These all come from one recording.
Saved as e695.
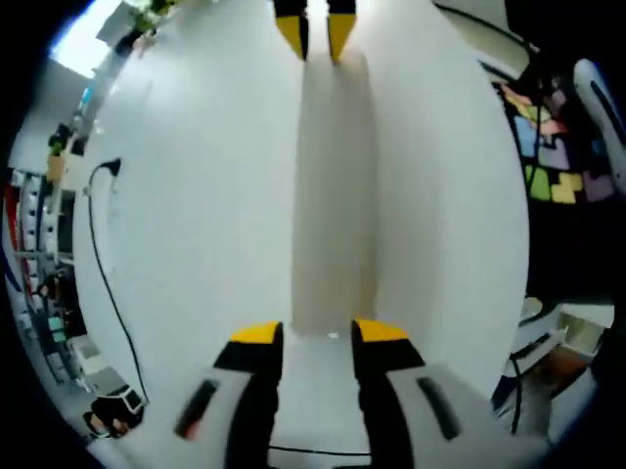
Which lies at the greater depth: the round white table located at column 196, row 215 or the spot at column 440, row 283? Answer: the round white table located at column 196, row 215
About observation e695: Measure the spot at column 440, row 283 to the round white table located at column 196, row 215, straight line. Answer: 23.3 centimeters
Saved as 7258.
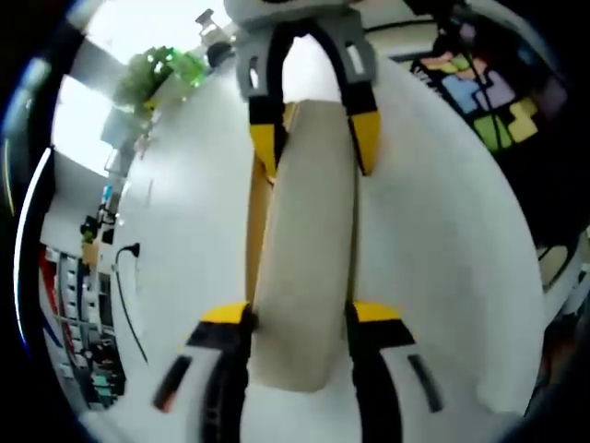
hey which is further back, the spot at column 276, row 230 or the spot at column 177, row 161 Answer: the spot at column 177, row 161
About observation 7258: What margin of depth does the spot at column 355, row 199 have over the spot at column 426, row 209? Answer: 2.7 centimeters
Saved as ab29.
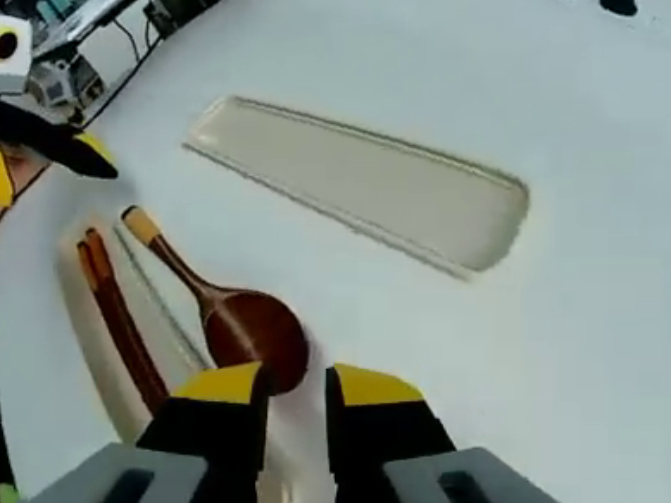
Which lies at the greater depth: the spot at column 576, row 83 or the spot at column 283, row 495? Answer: the spot at column 576, row 83
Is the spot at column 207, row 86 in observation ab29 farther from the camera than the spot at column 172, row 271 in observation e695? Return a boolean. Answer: true
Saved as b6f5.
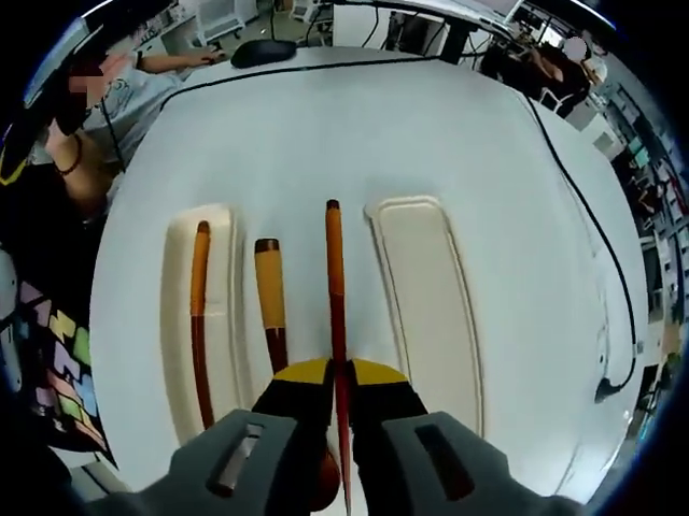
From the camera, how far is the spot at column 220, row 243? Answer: 13.6 centimeters
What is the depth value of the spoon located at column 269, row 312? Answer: 12.0 centimeters
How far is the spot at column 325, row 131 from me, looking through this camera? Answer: 17.0 centimeters
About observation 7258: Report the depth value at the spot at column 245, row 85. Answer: 11.4 centimeters
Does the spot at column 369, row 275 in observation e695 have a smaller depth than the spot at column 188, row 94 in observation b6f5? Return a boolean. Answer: true
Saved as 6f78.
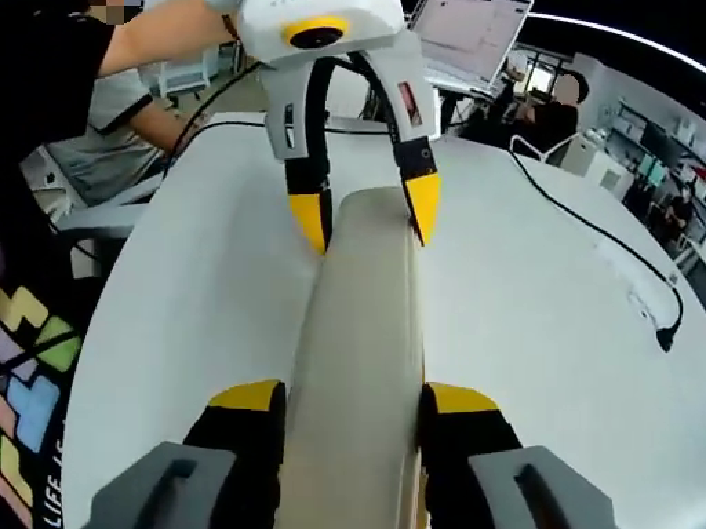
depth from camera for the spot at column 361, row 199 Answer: 21.2 centimeters
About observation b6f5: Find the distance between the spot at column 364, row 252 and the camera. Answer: 13.9 centimeters
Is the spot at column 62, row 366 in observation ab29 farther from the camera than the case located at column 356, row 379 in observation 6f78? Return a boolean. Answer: true
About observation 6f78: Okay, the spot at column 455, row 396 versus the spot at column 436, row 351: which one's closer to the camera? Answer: the spot at column 455, row 396
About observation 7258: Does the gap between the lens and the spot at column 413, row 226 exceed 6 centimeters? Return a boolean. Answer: true
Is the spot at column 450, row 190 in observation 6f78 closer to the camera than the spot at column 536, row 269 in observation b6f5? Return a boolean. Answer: false
